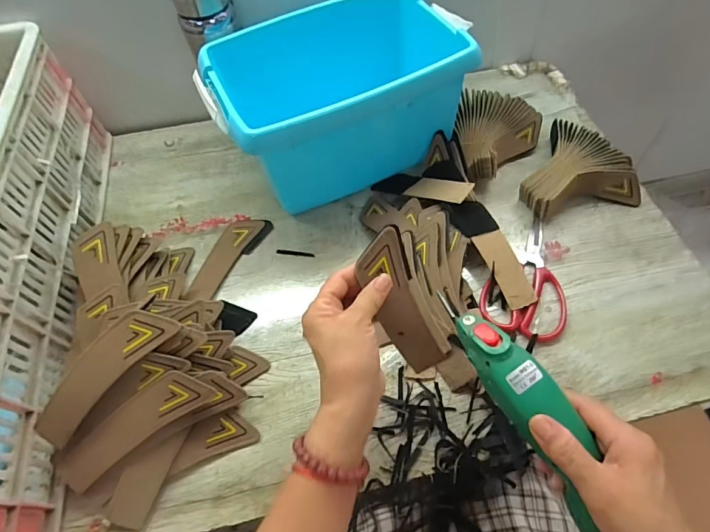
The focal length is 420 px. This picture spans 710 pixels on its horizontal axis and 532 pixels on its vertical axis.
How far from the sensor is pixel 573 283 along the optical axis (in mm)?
509

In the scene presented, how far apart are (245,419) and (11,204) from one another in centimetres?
33.7

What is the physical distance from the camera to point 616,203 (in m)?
0.566

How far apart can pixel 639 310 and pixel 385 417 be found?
1.077 feet

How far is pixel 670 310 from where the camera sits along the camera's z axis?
47.9 cm

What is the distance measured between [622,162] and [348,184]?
1.231 ft

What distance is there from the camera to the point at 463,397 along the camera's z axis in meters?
0.448

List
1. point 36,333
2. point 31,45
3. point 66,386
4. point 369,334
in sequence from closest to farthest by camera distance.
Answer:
point 369,334 < point 66,386 < point 36,333 < point 31,45

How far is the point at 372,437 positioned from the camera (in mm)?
438

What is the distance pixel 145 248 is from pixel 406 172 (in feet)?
1.193

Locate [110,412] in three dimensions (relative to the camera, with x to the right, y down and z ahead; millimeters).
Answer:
(-230, 138, 420)

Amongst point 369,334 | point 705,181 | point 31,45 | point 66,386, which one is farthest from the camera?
point 705,181

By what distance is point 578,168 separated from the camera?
54.4 centimetres

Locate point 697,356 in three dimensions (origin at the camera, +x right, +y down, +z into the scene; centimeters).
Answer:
(38.2, 10.1, 44.7)

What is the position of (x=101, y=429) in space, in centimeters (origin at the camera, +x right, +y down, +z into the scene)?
(-23.9, 15.5, 42.2)

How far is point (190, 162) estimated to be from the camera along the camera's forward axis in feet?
2.264

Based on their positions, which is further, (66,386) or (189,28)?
(189,28)

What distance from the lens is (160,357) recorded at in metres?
0.423

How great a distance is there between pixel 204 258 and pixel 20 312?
200 mm

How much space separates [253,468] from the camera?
1.447ft

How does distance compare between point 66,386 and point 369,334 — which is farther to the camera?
point 66,386

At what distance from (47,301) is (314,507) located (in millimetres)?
389

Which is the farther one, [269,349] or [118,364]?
[269,349]
